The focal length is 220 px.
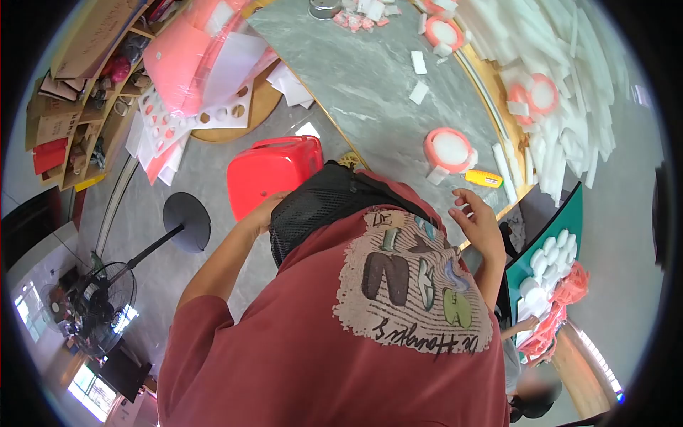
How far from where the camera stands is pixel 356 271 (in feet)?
0.512

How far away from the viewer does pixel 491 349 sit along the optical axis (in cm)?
14.7

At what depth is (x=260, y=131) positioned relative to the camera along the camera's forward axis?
1.096 meters

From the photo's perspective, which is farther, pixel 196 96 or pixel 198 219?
pixel 198 219

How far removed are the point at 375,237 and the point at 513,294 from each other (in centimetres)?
86.1

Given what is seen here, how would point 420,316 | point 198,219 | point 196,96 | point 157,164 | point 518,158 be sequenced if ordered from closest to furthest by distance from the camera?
1. point 420,316
2. point 518,158
3. point 196,96
4. point 157,164
5. point 198,219

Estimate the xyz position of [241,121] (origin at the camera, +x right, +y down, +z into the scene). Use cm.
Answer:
(-52.8, -53.3, 105.2)

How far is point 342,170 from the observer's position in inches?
12.60

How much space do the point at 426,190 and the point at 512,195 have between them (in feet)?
0.979

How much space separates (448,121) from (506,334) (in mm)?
984

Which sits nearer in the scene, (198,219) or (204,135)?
(204,135)

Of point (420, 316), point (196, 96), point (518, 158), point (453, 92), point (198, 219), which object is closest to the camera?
point (420, 316)

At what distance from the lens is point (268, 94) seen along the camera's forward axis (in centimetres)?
100.4

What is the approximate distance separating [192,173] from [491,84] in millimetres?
1550

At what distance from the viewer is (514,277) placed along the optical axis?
0.592 m

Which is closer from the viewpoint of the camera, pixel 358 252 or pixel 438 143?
pixel 358 252

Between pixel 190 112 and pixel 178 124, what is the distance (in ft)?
0.980

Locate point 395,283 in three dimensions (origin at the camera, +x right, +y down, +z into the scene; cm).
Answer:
(4.5, 5.0, 15.7)

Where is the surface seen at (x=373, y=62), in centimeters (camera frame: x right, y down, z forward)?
(8.2, -33.7, 38.1)

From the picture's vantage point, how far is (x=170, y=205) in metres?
1.243

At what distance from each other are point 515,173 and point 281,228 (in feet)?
2.133

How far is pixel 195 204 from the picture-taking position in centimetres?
125.1

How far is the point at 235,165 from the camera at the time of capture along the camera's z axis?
0.700 metres
